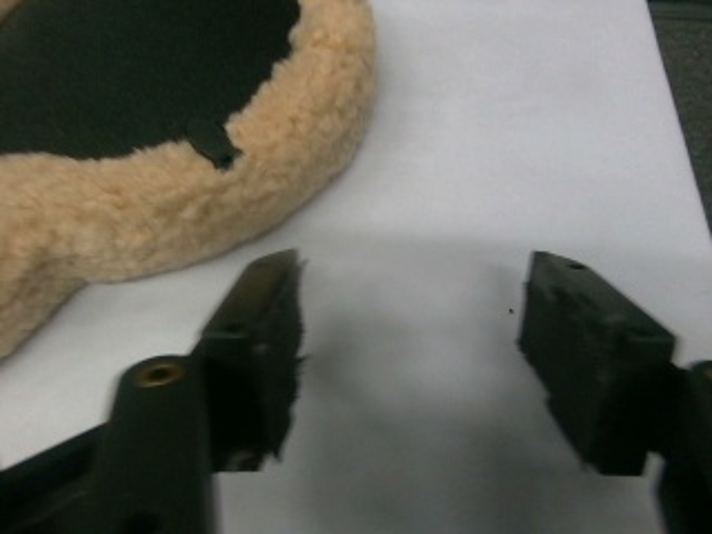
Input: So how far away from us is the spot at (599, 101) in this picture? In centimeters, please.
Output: I'd say 16.2cm.
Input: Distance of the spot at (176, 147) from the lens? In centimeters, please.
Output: 12.8cm, roughly.
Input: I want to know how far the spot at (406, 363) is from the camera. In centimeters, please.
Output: 12.4cm, roughly.
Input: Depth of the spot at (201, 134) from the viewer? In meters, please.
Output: The spot at (201, 134) sits about 0.128m away.
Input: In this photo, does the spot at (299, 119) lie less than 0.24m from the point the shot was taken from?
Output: Yes.
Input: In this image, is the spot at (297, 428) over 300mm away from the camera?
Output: No.
